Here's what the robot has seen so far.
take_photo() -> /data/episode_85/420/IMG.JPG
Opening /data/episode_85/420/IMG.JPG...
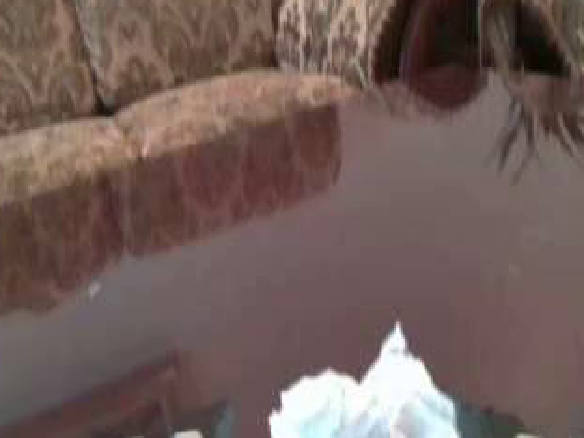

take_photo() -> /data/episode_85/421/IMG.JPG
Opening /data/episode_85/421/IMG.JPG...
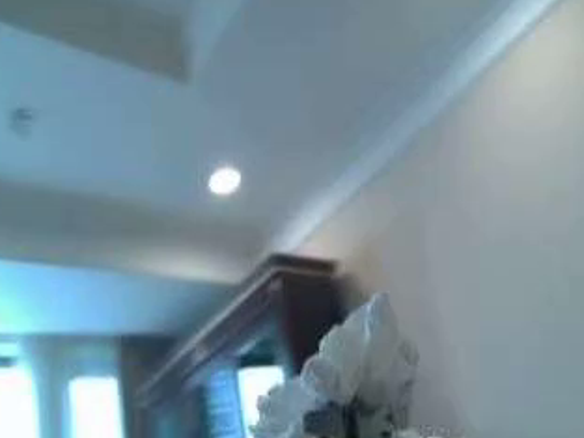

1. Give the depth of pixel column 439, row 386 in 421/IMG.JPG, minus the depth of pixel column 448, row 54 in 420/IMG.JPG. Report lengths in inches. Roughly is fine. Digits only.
47
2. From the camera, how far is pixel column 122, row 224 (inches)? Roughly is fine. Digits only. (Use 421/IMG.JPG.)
128
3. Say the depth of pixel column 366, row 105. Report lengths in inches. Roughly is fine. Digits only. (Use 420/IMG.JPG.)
35
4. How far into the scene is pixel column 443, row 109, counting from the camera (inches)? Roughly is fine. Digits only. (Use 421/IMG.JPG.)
108
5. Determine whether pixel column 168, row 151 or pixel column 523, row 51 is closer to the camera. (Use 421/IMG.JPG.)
pixel column 523, row 51
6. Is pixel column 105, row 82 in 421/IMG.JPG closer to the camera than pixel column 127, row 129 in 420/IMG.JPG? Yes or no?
No
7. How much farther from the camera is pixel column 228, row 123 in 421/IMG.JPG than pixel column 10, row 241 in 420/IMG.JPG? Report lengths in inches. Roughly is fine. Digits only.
84
